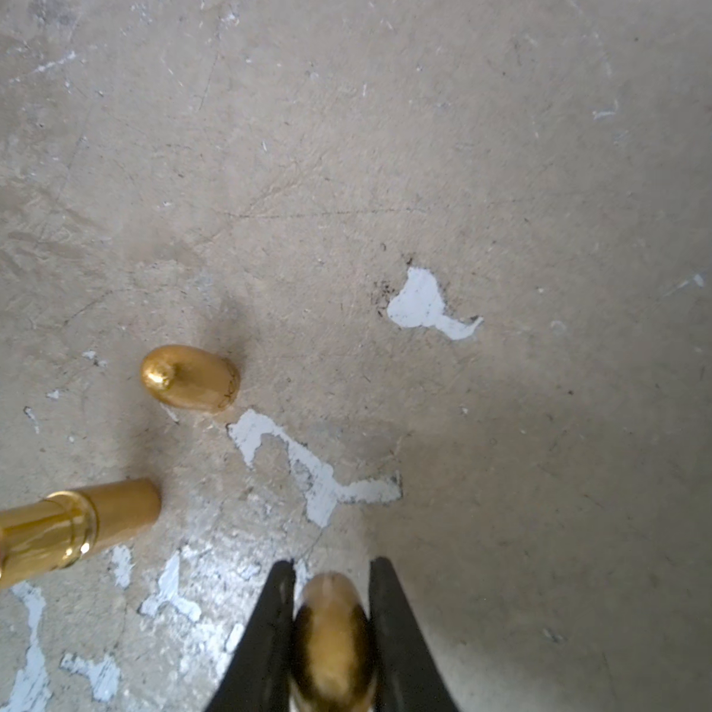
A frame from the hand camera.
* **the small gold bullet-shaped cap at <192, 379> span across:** 2 cm
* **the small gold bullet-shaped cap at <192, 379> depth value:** 12 cm
